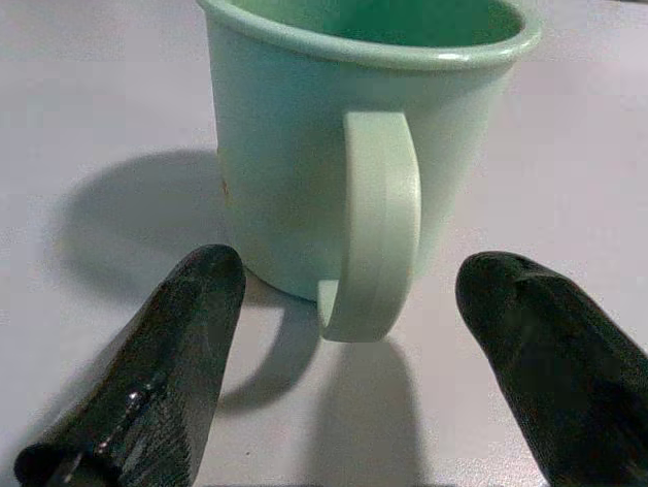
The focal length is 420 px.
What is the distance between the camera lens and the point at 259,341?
0.398ft

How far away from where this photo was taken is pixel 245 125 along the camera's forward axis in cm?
9.8

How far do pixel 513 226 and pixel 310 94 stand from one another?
0.117 meters

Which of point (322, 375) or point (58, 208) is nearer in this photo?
point (322, 375)

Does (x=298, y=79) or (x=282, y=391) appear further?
(x=282, y=391)

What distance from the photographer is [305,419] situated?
0.107 m

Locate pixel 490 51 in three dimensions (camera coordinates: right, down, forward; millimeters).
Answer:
(32, -37, 80)

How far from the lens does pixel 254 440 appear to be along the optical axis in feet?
0.336

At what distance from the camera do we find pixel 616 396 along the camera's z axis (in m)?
0.059

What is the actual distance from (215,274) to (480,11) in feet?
0.324

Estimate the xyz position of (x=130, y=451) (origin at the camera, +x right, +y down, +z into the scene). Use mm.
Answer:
(-25, 27, 54)

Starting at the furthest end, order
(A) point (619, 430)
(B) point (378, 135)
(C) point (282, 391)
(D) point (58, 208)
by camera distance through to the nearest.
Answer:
1. (D) point (58, 208)
2. (C) point (282, 391)
3. (B) point (378, 135)
4. (A) point (619, 430)

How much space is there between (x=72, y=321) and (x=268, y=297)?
0.179ft

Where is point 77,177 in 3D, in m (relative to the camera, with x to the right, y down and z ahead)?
(-0.092, -0.025, 0.156)

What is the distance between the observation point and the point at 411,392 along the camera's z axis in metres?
0.114

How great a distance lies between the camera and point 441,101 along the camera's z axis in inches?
3.33

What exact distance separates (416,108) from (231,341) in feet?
0.207

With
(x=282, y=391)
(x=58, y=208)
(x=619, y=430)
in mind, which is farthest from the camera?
(x=58, y=208)

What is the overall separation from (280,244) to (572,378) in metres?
0.073

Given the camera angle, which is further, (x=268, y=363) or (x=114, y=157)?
(x=114, y=157)

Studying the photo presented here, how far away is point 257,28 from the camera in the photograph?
79 mm

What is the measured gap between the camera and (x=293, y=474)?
98mm

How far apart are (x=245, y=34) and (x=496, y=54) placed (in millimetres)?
49
